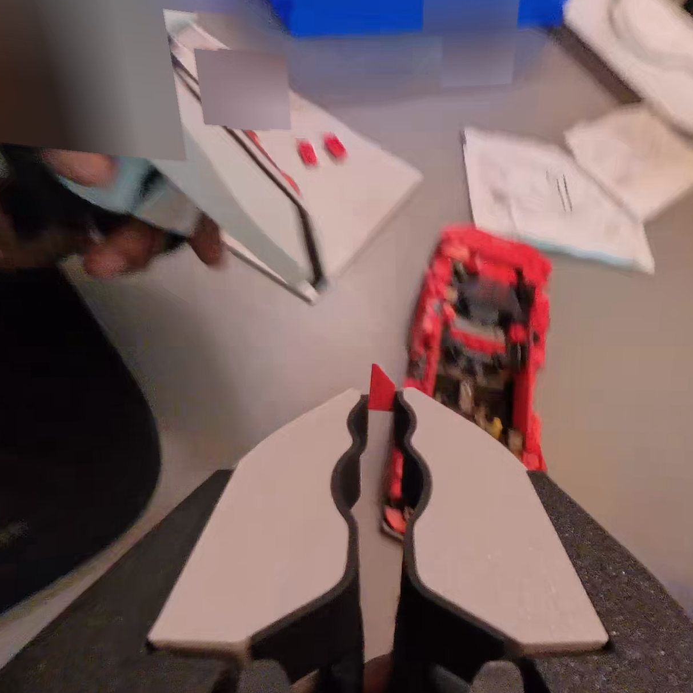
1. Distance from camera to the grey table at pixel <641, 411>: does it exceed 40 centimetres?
no
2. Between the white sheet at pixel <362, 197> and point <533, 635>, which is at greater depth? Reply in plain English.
Comparing the white sheet at pixel <362, 197> with point <533, 635>, the object at greater depth is the white sheet at pixel <362, 197>.
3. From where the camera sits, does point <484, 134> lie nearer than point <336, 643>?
no
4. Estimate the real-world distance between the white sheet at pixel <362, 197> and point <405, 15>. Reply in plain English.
The vector from the white sheet at pixel <362, 197> to point <405, 15> has a length of 17.9 centimetres.
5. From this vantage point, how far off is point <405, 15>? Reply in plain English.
Seen from the camera, point <405, 15> lies at a depth of 38.6 centimetres.
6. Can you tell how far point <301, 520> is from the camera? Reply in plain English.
The camera is separated from point <301, 520> by 7.9 centimetres.
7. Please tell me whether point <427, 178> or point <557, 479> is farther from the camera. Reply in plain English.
Of point <427, 178> and point <557, 479>, the one with the larger depth is point <427, 178>.
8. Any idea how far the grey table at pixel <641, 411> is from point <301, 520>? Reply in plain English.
The direct distance between the grey table at pixel <641, 411> and point <301, 520> works out to 25.2 centimetres.
